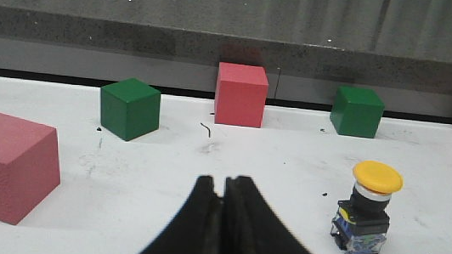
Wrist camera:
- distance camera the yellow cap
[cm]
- 32.8cm.
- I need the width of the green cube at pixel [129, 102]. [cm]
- 6.4cm.
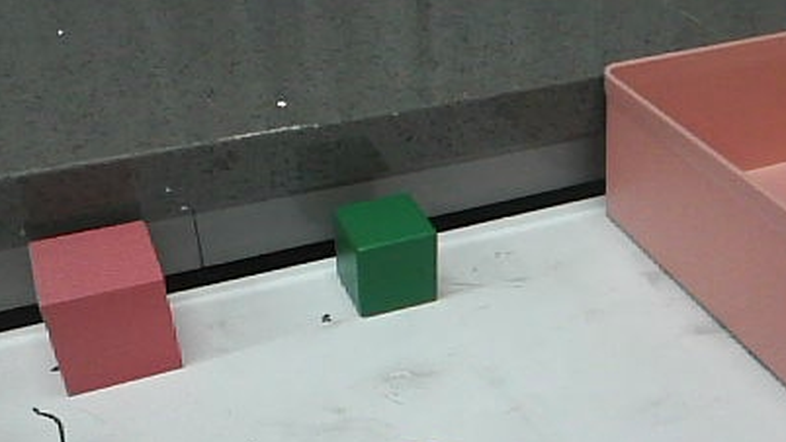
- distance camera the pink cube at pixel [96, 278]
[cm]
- 48.6cm.
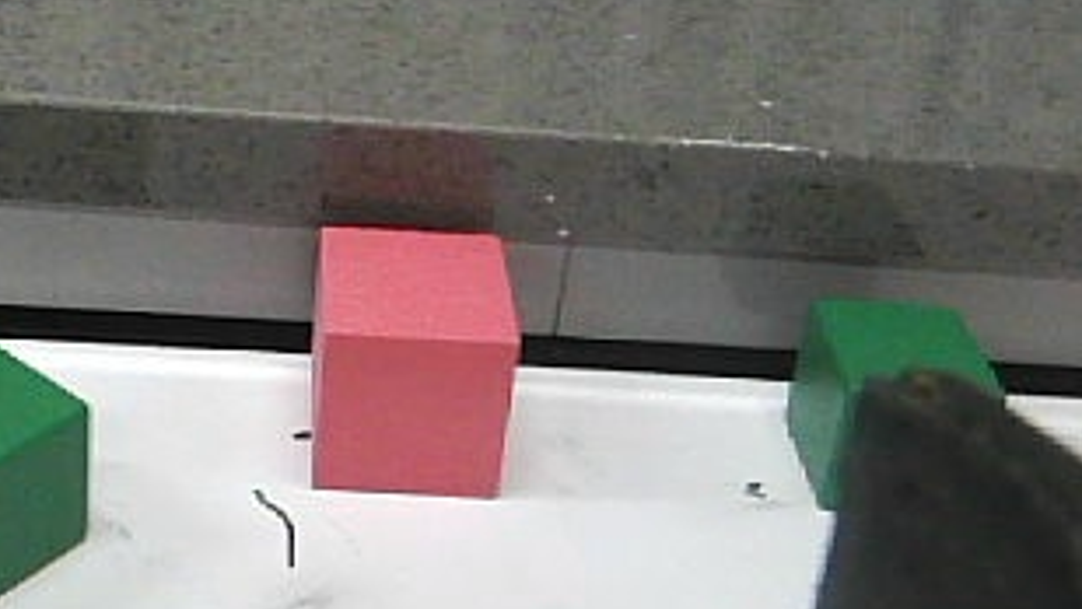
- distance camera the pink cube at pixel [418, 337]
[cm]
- 51.2cm.
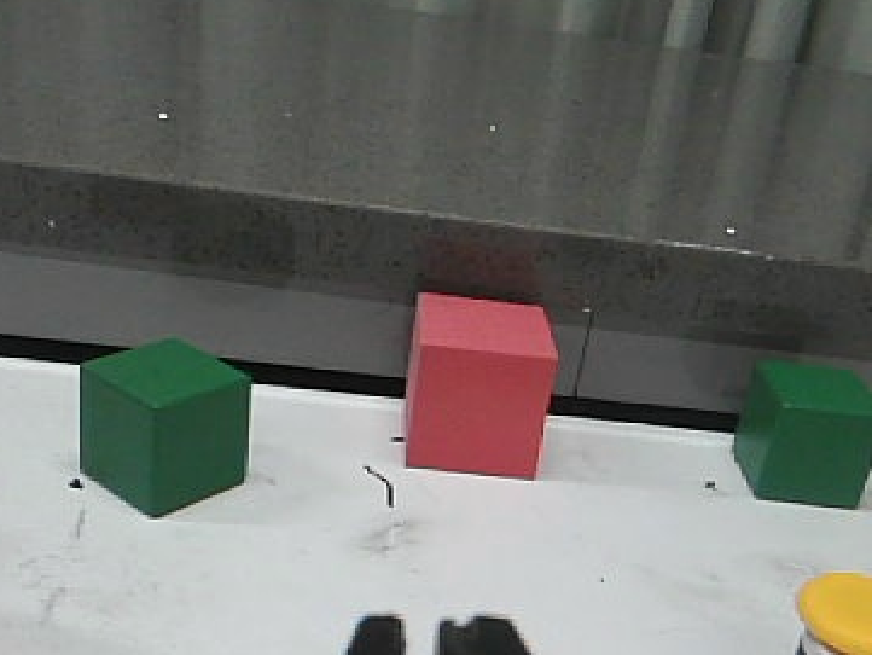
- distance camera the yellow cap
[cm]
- 32.9cm.
